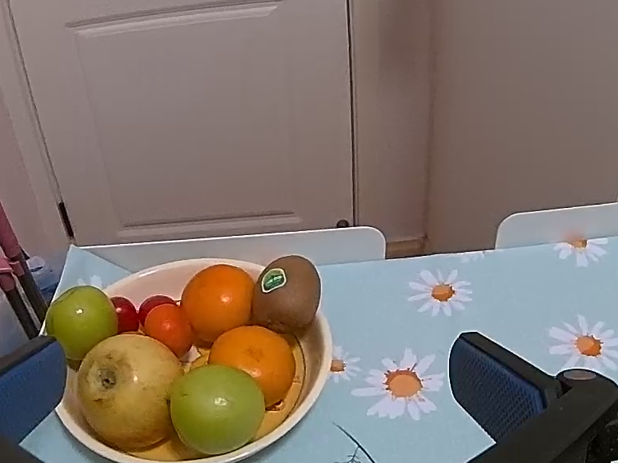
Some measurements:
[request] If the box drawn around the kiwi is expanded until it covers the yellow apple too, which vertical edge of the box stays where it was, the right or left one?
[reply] right
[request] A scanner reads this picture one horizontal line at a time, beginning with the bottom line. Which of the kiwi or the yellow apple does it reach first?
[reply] the yellow apple
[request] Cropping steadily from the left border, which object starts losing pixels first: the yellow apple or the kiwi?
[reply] the yellow apple
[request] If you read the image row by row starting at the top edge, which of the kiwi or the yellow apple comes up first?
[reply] the kiwi
